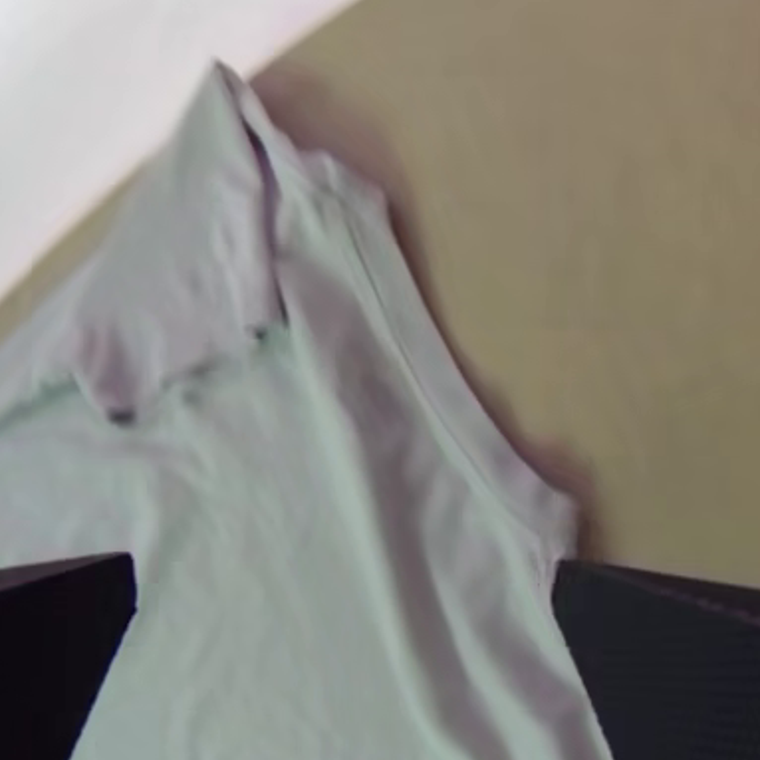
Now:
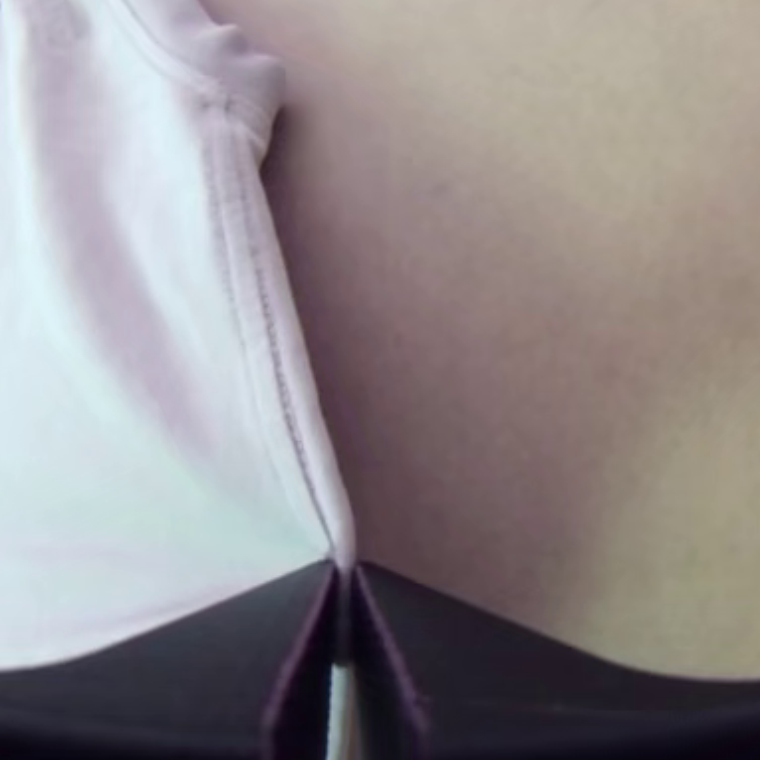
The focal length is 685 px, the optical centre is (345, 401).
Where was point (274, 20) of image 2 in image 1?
[580, 441]
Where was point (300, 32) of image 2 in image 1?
[602, 455]
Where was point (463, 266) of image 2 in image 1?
hidden
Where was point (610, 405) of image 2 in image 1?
out of view
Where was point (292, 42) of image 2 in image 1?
[597, 463]
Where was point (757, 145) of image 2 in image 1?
out of view
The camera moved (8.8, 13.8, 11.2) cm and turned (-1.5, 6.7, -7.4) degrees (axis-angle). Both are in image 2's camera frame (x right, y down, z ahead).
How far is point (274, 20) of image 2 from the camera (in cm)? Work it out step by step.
Match in image 1: (580, 441)
Lens distortion: too large to triangulate
Estimated depth: about 18.6 cm
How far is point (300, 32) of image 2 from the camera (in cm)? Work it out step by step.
Match in image 1: (602, 455)
Lens distortion: too large to triangulate
Estimated depth: about 18.2 cm
